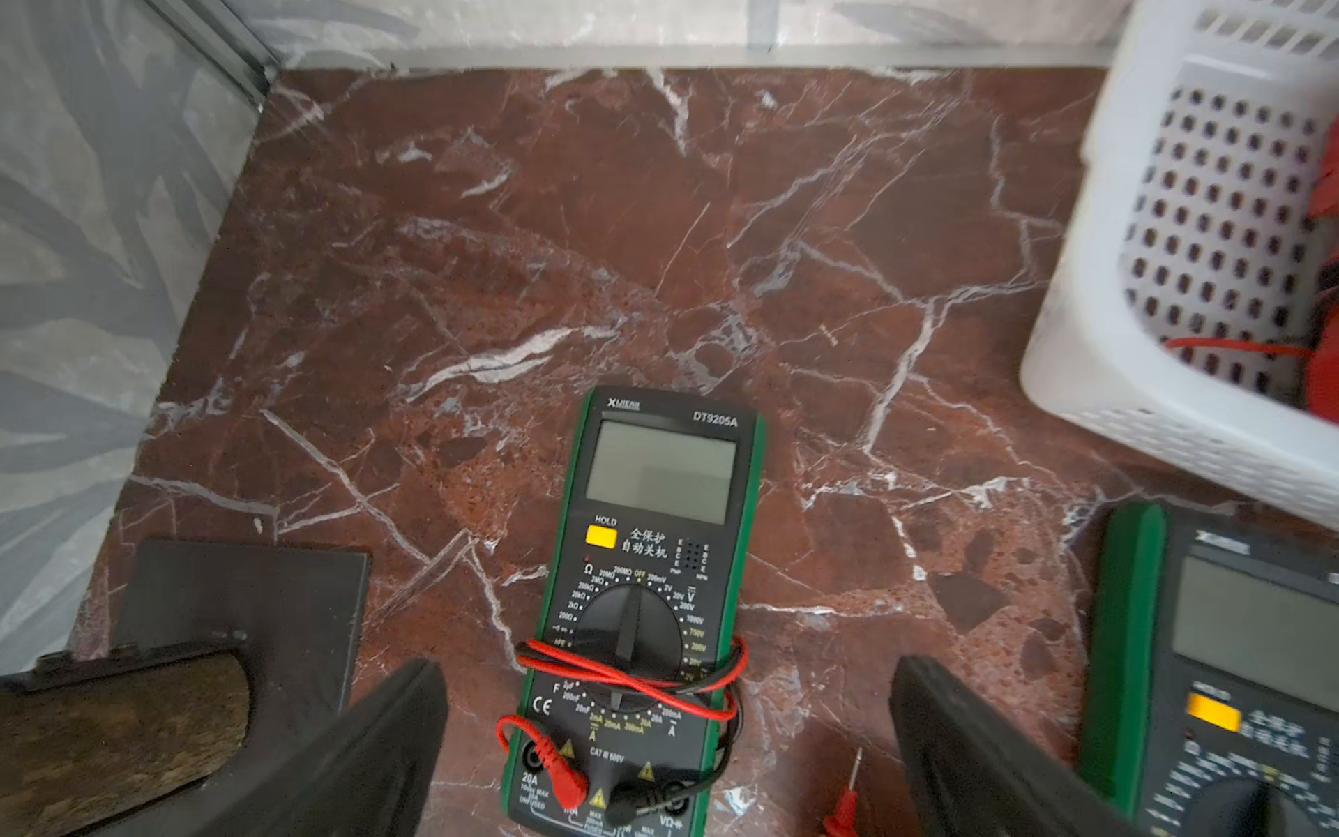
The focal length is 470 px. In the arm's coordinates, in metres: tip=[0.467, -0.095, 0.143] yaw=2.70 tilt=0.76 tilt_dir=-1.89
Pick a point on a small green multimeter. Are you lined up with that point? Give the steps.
Small green multimeter: pixel (646, 572)
Where the gripper would land if lowered straight down: (696, 621)
Error right in the image ~ -0.020 m
Error up in the image ~ 0.017 m
Image right, in the arm's axes = (cos(yaw), sin(yaw)) = (cos(2.70), sin(2.70)) = (-0.904, 0.427)
Image up, in the arm's axes = (-sin(yaw), cos(yaw)) = (-0.427, -0.904)
Move = error right * image right + error up * image up = -0.020 * (-0.904, 0.427) + 0.017 * (-0.427, -0.904) = (0.011, -0.024) m
New position = tip + move = (0.467, -0.095) + (0.011, -0.024) = (0.478, -0.119) m
Length of the move = sqrt(0.011**2 + (-0.024)**2) = 0.026 m
Lined up (within 0.02 m)? 0.026 >= 0.02, so no
